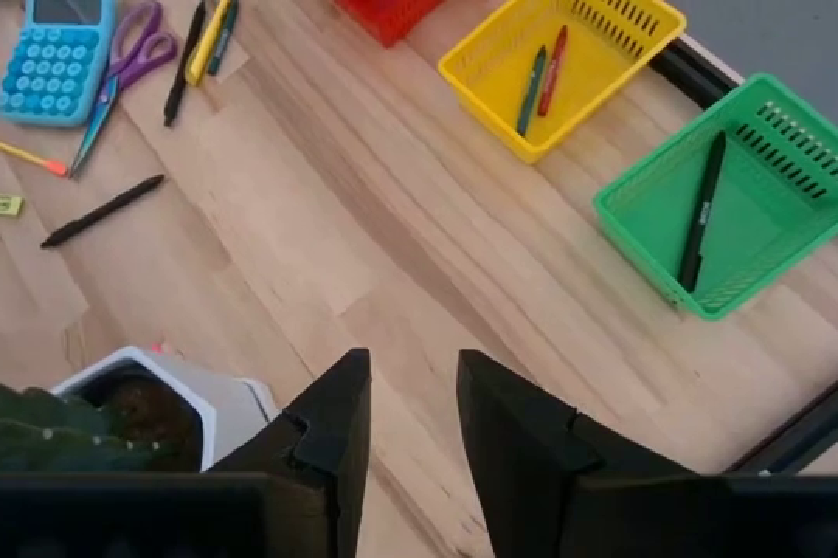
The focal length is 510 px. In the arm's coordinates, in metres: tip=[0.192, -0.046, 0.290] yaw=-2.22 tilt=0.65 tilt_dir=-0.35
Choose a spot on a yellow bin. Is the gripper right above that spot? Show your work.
Yellow bin: pixel (621, 30)
Spot straight below the gripper: (471, 400)
Error right in the image ≈ 0.139 m
Error up in the image ≈ 0.299 m
Image right, in the arm's axes = (cos(yaw), sin(yaw)) = (cos(-2.22), sin(-2.22)) = (-0.605, -0.797)
Image up, in the arm's axes = (-sin(yaw), cos(yaw)) = (0.797, -0.605)
Move = error right × image right + error up × image up = 0.139 × (-0.605, -0.797) + 0.299 × (0.797, -0.605) = (0.154, -0.292) m
Target = tip + move = (0.192, -0.046) + (0.154, -0.292) = (0.346, -0.338) m
Distance to move = √(0.154² + (-0.292)²) = 0.330 m
Lined up (within 0.02 m)? 0.330 ≥ 0.02, so no
